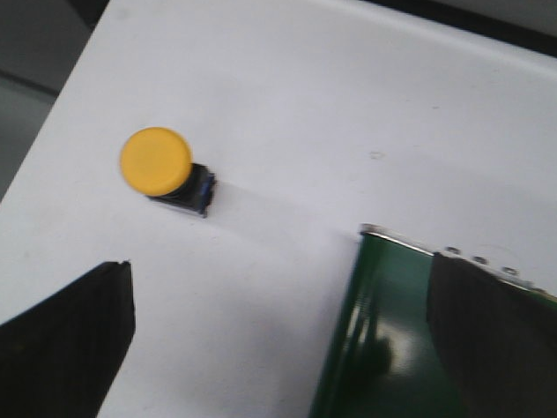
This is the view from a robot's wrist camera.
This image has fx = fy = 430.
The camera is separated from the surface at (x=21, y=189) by 30.4 cm.
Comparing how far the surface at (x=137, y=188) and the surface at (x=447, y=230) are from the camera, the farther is the surface at (x=447, y=230).
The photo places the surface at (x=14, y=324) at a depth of 7.4 cm.
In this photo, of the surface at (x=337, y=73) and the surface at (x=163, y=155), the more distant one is the surface at (x=337, y=73).
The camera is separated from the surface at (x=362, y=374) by 20.5 cm.
